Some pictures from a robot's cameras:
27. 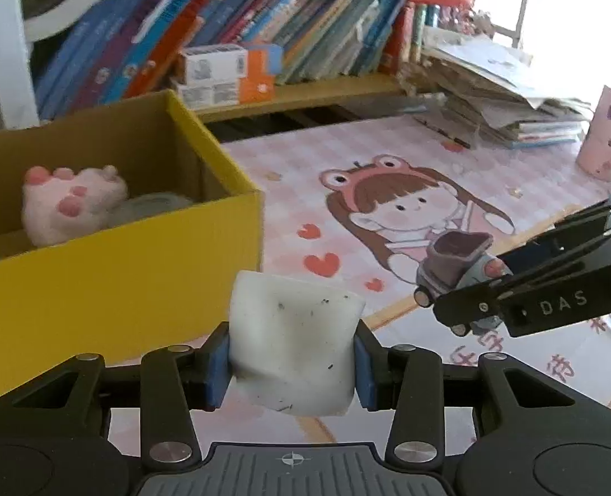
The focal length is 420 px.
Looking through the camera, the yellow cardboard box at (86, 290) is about 22.5 cm away.
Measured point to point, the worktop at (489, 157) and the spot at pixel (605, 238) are 50.3 cm apart.
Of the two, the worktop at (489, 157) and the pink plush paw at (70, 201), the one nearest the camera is the pink plush paw.
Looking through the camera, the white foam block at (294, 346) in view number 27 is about 13.4 cm away.
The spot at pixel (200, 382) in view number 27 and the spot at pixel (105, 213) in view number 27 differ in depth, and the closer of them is the spot at pixel (200, 382) in view number 27.
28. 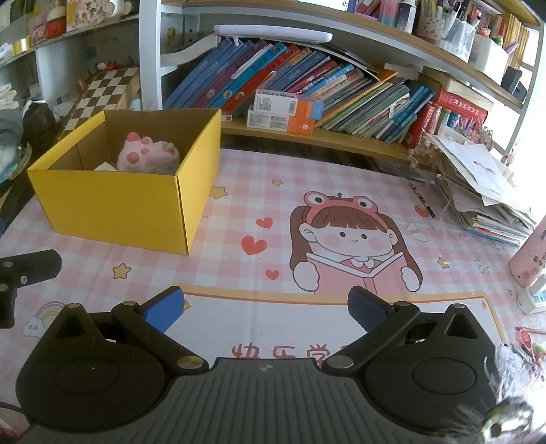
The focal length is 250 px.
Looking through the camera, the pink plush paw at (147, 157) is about 36.3 cm away.
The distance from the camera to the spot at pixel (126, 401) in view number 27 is 8.9 cm.
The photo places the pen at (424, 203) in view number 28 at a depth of 47.3 cm.
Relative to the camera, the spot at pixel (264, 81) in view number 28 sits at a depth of 49.0 cm.
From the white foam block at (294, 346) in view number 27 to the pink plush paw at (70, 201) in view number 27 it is 26.4 cm.
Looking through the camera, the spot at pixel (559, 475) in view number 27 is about 4.9 cm away.
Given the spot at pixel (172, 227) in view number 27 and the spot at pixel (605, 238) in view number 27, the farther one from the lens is the spot at pixel (172, 227) in view number 27.
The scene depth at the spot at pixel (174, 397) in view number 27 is 7.8 cm.
